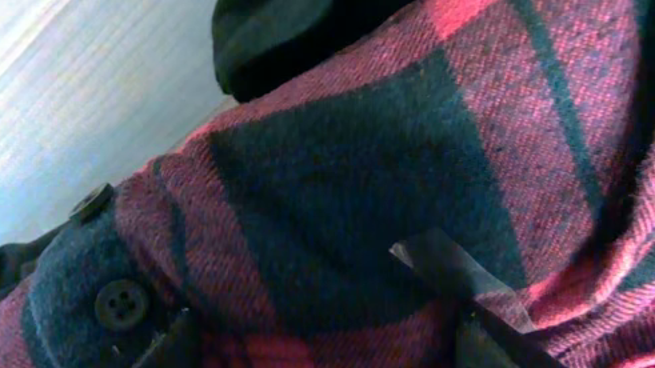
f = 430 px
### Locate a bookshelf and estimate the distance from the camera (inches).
bookshelf not found

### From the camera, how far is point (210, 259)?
around 3.4 in

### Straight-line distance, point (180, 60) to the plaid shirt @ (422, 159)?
around 5.3 in

